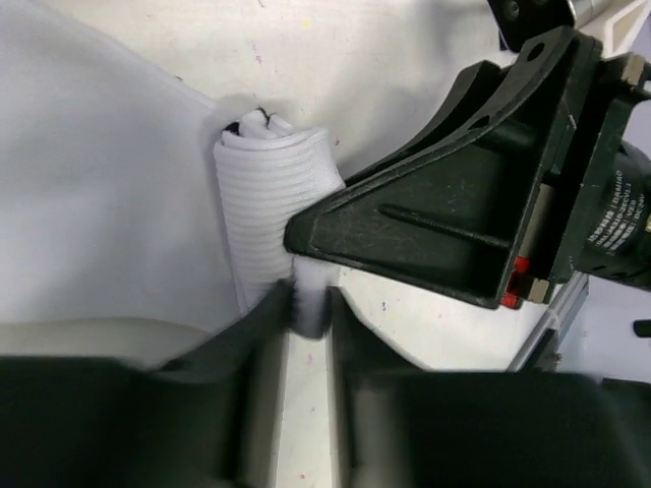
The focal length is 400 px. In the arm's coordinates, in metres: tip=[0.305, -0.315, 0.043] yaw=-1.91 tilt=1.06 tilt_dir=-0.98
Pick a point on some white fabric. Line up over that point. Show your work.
White fabric: at (277, 168)
Spot straight below the gripper: (308, 293)
Error right in the image ≈ -0.013 m
Error up in the image ≈ 0.046 m
Image right, in the arm's axes = (cos(yaw), sin(yaw)) = (cos(-1.91), sin(-1.91)) = (-0.333, -0.943)
Image up, in the arm's axes = (-sin(yaw), cos(yaw)) = (0.943, -0.333)
Move = error right × image right + error up × image up = -0.013 × (-0.333, -0.943) + 0.046 × (0.943, -0.333) = (0.048, -0.003) m
Target = tip + move = (0.305, -0.315) + (0.048, -0.003) = (0.353, -0.318) m
Length of the move = √(0.048² + (-0.003)²) = 0.048 m
Already lined up (within 0.02 m)? 0.048 ≥ 0.02, so no
